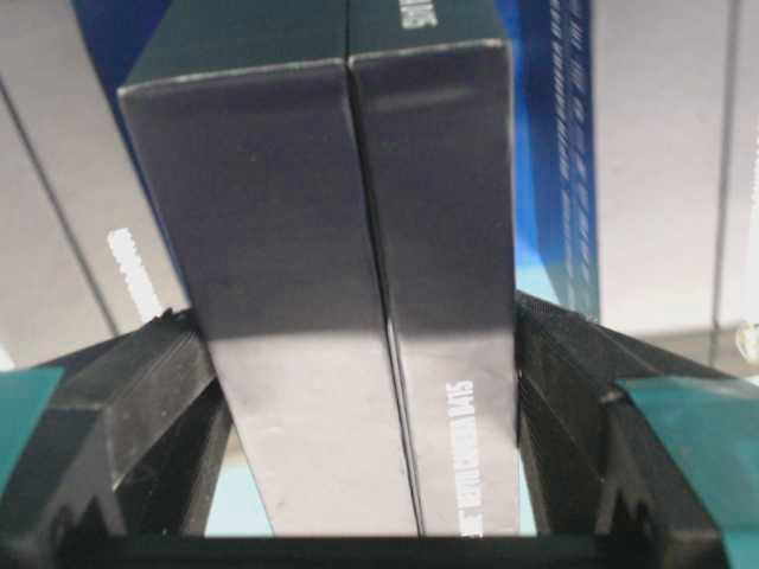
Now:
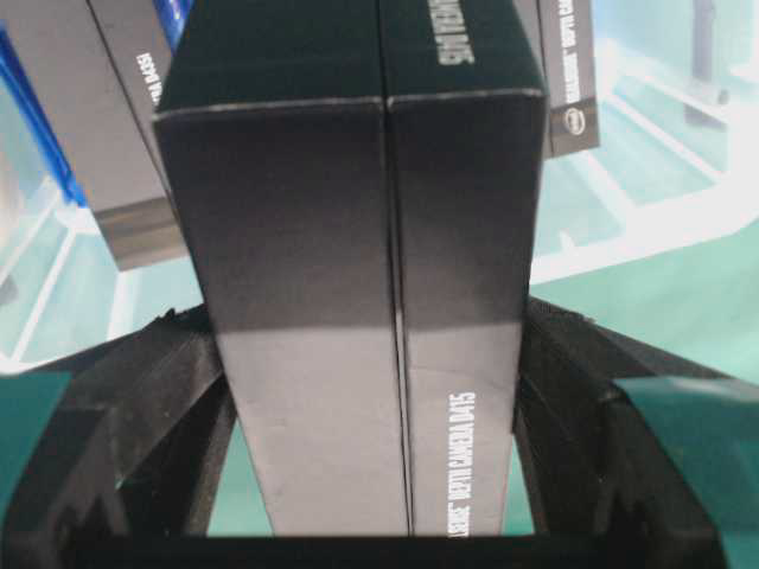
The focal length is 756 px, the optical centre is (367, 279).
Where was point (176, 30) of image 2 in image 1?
hidden
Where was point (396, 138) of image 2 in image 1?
moved
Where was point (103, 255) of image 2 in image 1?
hidden
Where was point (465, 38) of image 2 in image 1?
moved
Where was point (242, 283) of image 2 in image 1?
moved
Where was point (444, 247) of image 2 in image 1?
moved
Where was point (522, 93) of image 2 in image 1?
moved
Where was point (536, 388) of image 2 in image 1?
on the gripper
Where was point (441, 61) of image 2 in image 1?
moved
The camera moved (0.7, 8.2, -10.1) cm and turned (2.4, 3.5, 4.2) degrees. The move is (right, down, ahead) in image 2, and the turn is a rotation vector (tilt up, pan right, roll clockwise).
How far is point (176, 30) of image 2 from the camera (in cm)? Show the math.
Match in image 1: hidden, so can't triangulate
Estimated depth: about 27.5 cm
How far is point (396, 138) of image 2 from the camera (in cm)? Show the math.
Match in image 1: it moved, so can't triangulate
Estimated depth: about 10.2 cm
